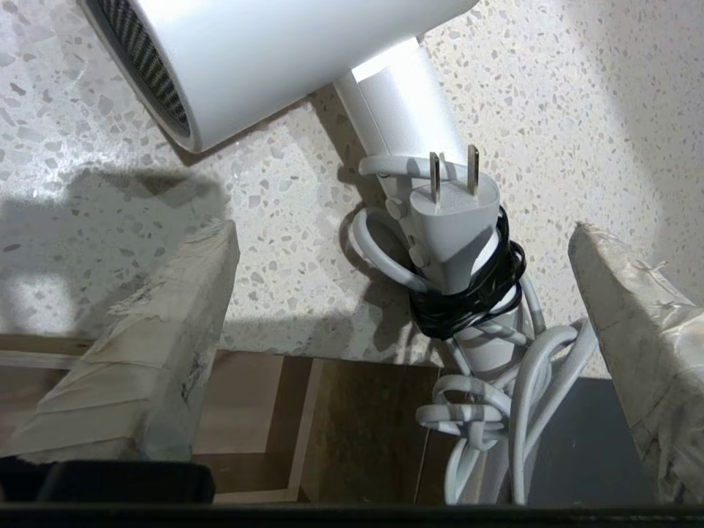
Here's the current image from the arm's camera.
| the point at (140, 79) depth from viewpoint | 0.152 metres |
| d(the point at (118, 70), the point at (467, 416)) | 0.175 metres |
| the point at (394, 131) / the point at (698, 203) distance | 0.273 metres |
| the point at (310, 289) or the point at (661, 140) farther away | The point at (661, 140) |
